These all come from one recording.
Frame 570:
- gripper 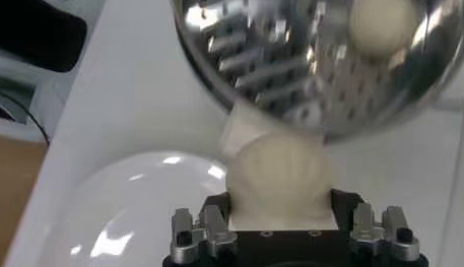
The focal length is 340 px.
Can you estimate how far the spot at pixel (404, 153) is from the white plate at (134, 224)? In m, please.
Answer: approx. 0.41 metres
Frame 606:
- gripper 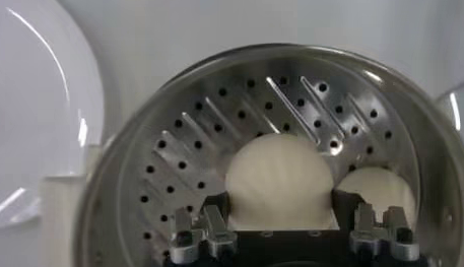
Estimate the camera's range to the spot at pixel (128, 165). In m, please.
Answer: approx. 0.29 metres
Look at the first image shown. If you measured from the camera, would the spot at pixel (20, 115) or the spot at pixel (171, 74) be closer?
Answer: the spot at pixel (171, 74)
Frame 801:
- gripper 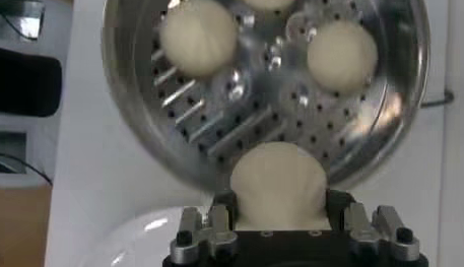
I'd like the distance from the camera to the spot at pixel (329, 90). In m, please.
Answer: approx. 0.36 metres
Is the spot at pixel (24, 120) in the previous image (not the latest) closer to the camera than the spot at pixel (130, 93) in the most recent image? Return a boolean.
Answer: false
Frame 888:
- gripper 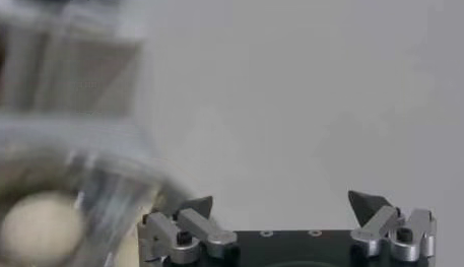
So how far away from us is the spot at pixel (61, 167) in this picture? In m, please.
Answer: approx. 0.43 metres
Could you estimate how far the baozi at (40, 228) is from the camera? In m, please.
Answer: approx. 0.38 metres
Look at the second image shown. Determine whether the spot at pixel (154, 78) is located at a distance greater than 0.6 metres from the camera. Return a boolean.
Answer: false
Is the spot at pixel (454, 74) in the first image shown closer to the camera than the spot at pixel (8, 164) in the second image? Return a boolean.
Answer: true
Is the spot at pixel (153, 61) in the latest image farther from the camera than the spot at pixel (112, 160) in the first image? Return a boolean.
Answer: true
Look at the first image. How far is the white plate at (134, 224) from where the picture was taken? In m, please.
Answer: approx. 0.47 metres
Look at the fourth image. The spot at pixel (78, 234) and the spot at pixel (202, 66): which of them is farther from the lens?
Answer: the spot at pixel (202, 66)
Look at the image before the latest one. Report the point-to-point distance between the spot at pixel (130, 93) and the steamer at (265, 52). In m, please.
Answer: approx. 0.15 metres
